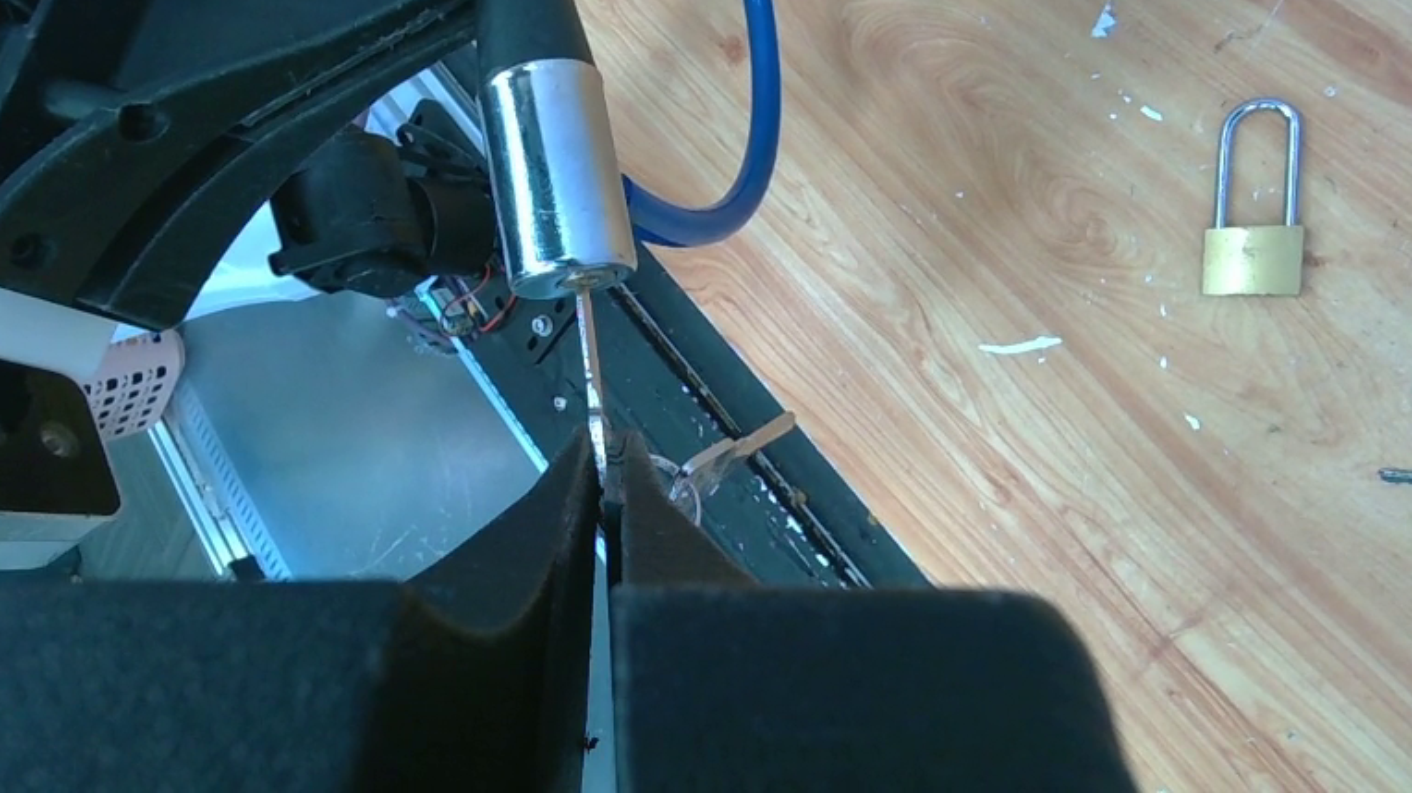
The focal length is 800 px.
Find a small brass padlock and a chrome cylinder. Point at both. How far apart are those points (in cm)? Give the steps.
Small brass padlock: at (1250, 252), depth ≈ 29.3 cm
Chrome cylinder: at (564, 220), depth ≈ 14.2 cm
Offset in the image plane ≈ 24.0 cm
Depth offset = 29.3 − 14.2 = 15.1 cm
Straight-line distance = √(offset in the image plane² + depth offset²) = √(24.0² + 15.1²) = 28.4 cm
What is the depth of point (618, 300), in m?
0.490
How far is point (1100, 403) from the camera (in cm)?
33.8
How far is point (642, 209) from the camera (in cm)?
20.6
